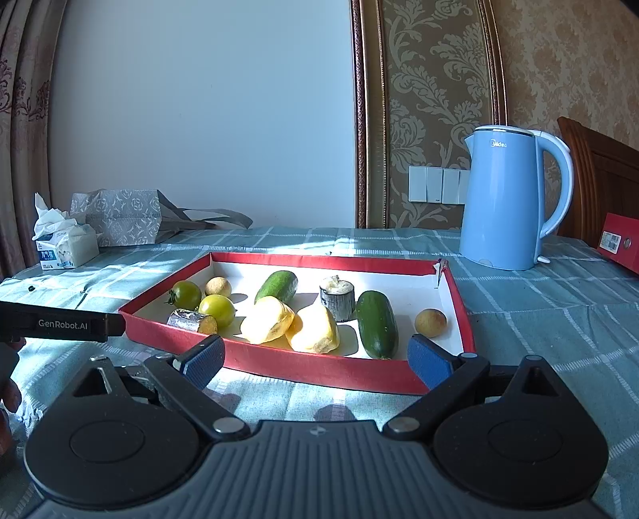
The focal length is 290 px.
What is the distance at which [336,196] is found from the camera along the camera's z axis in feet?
2.460

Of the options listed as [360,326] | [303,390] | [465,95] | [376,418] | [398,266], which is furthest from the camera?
[465,95]

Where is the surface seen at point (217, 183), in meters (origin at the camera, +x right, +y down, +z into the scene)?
(-0.282, -0.234, 0.799)

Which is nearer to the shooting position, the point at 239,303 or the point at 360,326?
the point at 360,326

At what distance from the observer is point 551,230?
376 mm

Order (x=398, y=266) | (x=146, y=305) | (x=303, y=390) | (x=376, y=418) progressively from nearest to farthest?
(x=376, y=418), (x=303, y=390), (x=146, y=305), (x=398, y=266)

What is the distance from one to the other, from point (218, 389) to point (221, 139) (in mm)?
740

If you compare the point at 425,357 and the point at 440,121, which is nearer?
the point at 425,357

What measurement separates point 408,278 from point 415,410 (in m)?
0.303

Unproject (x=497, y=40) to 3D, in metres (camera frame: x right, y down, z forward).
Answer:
(0.492, -0.613, 0.521)

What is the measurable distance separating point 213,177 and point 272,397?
739 mm

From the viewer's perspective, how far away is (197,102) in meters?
0.731

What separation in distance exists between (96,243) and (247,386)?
554 millimetres

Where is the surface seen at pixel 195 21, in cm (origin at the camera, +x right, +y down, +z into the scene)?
(-37.7, -76.3, 64.1)

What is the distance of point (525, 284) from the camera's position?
0.355 meters

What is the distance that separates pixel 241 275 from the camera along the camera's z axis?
39.5 cm

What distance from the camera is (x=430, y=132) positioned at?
642 millimetres

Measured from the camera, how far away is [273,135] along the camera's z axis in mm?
735

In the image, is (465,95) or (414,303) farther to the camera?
(465,95)

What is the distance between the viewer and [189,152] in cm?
78.1

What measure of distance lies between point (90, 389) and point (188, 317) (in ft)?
0.570

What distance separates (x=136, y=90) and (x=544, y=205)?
113.9 cm

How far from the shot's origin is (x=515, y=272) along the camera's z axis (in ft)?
1.315
